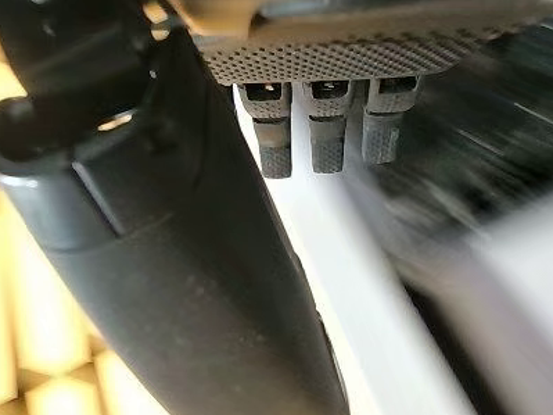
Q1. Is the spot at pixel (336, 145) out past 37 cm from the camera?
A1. no

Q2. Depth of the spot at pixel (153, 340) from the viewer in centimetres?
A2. 6.5 cm

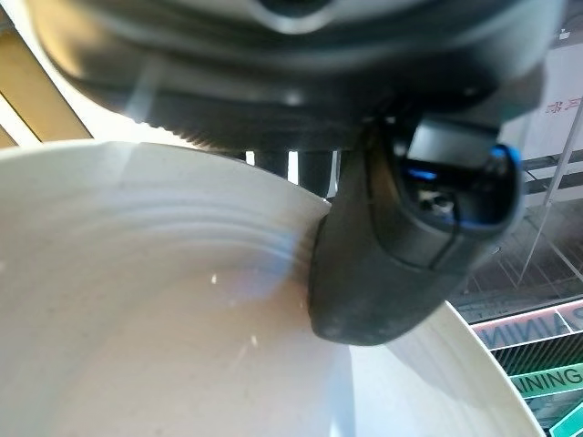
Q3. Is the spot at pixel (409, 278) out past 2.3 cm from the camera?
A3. yes

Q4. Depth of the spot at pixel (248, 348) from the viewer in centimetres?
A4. 10.9 cm

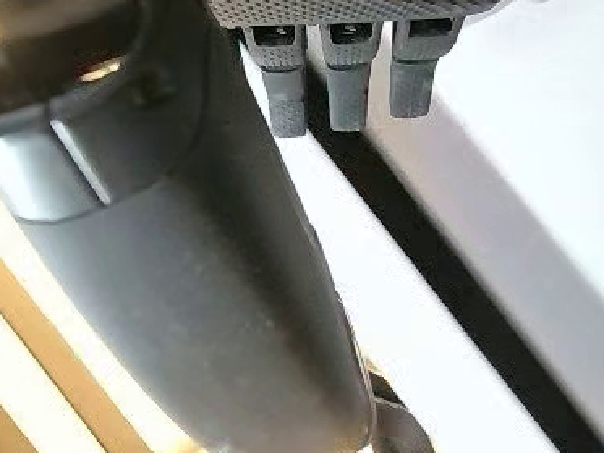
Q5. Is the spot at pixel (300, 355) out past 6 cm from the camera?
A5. yes

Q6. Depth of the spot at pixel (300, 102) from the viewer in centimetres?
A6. 16.7 cm

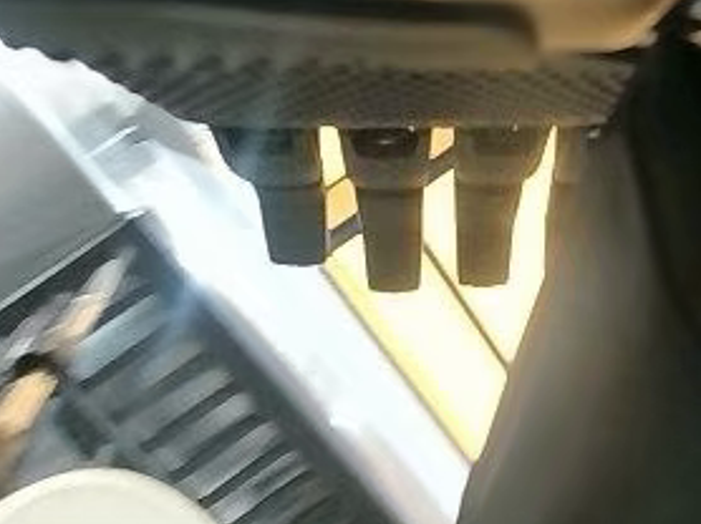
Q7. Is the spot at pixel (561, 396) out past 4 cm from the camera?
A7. yes

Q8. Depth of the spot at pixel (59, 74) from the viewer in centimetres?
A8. 37.2 cm

